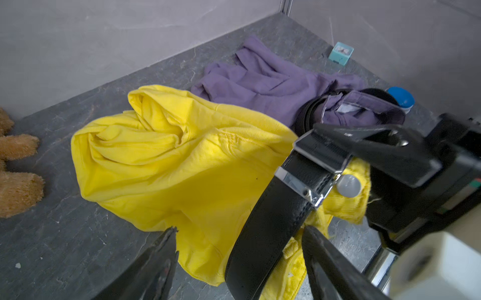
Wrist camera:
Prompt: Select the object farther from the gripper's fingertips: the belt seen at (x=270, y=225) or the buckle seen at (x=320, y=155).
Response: the buckle

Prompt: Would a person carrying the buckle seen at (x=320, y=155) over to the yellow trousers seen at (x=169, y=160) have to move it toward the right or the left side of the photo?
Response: left

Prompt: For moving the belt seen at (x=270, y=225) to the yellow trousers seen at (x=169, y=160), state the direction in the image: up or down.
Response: up

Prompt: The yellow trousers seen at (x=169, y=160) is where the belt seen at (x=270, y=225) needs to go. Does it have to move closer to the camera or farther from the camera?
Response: farther

